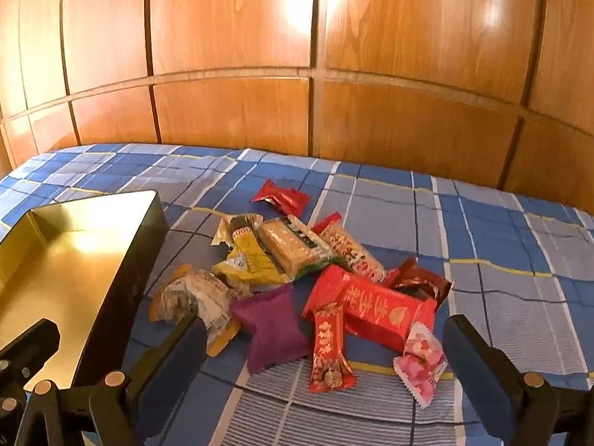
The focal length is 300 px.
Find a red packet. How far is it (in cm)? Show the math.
Pixel: (289, 200)
Edge pixels: (259, 189), (304, 207)
Apparent span = sqrt((304 - 259)**2 + (207 - 189)**2) = 48 px
Physical span ~ 6.7 cm
Depth = focal length * physical span / apparent span = 300 * 6.7 / 48 = 41.9 cm
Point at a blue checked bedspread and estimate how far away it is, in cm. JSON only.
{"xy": [564, 289], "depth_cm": 29.2}
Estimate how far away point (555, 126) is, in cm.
41.2
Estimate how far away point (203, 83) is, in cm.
51.1
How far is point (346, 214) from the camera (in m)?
0.397
